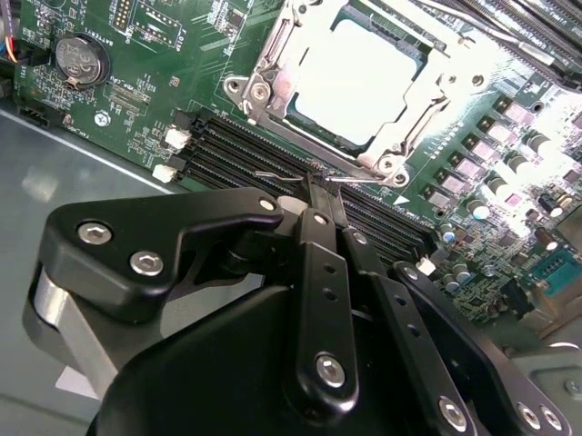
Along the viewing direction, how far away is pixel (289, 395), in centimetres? The camera sees pixel (289, 395) at a depth of 6.3 cm.
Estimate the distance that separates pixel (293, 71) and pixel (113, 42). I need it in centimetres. The vector from pixel (293, 71) to pixel (113, 42) has a length of 8.3 cm.
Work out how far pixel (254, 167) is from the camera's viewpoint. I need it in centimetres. Seen from the camera, pixel (254, 167) lies at a depth of 18.5 cm.
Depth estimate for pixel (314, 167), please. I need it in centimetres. Along the camera's viewing axis, pixel (314, 167) is 18.5 cm out.
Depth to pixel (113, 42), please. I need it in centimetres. The image puts pixel (113, 42) at a depth of 16.1 cm.
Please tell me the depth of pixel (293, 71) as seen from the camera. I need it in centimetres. Pixel (293, 71) lies at roughly 15.5 cm from the camera.
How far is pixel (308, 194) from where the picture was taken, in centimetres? Pixel (308, 194) lies at roughly 14.7 cm from the camera.
